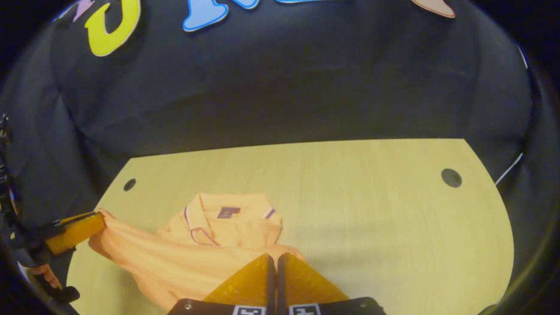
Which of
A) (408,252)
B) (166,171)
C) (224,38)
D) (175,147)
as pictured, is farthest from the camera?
(175,147)

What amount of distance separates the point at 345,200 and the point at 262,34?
387mm

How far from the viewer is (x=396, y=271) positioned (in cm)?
18.8

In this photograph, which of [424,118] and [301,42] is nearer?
[301,42]

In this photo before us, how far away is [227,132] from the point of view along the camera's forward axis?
0.479m

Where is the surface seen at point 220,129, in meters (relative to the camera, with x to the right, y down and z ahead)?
(-0.152, -0.082, 0.476)

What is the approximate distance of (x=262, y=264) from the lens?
0.371ft

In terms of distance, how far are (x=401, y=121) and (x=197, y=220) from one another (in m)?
0.502

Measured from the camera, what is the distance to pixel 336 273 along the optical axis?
213mm

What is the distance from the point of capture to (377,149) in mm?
403

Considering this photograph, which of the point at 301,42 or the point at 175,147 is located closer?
the point at 301,42

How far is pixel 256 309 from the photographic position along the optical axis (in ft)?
0.187

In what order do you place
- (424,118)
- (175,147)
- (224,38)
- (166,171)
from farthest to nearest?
(175,147) > (166,171) > (424,118) > (224,38)

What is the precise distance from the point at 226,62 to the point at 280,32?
5.29 inches

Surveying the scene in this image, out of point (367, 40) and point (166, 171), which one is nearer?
point (367, 40)

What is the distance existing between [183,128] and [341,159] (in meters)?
0.419

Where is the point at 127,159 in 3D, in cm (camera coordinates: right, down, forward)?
(-59.1, -0.6, 57.9)

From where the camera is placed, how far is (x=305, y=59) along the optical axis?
33.3 centimetres

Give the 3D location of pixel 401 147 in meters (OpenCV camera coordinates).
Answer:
(0.286, -0.033, 0.390)

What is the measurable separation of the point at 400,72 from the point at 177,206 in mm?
577

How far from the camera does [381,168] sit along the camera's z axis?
35.4 cm

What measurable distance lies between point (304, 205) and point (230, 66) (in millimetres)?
349

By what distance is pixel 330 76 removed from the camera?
1.147ft
